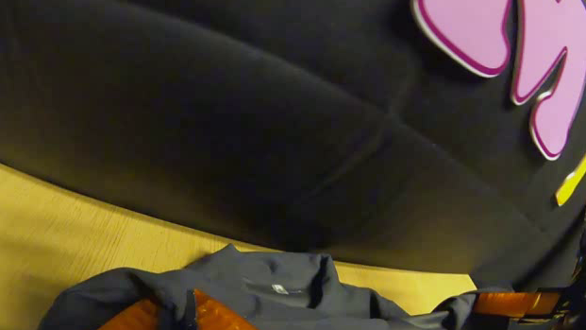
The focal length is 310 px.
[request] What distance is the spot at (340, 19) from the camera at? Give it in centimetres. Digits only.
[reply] 17.3
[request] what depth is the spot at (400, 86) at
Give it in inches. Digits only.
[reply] 8.5
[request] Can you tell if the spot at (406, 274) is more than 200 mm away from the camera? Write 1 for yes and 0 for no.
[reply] 1
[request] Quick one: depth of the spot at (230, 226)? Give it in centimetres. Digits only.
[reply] 33.7
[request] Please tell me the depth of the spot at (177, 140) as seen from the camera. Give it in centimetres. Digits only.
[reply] 22.9
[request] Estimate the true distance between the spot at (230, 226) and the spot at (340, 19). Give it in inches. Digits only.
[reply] 10.5
